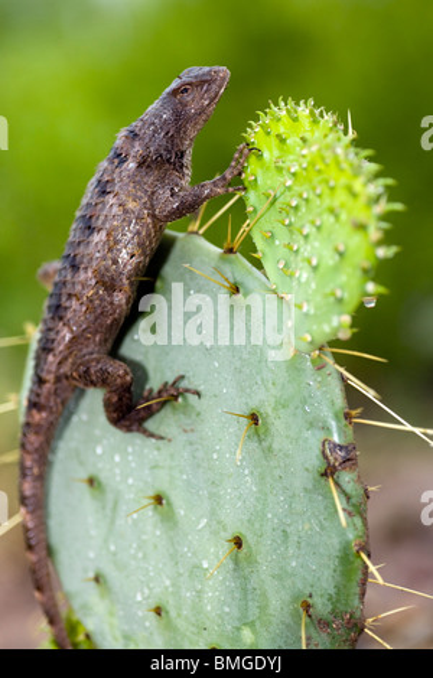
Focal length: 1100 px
Query: Tell me the distance from the camera to the lizard @ column 110, row 287. (in centimetres) Round it. Leave out the unit.
Result: 29
Query: Tell me the distance from the camera to the spot at pixel column 162, row 310. (in centimetres) Round it. Leave out the unit.
Result: 29
Query: Tell me the distance from the camera to the spot at pixel column 274, row 481. (in centimetres) Round it. Leave out the unit.
Result: 26
Query: Tell me the distance from the camera to the spot at pixel column 308, row 364. (in centimetres) Round it. Leave out the unit.
Result: 25
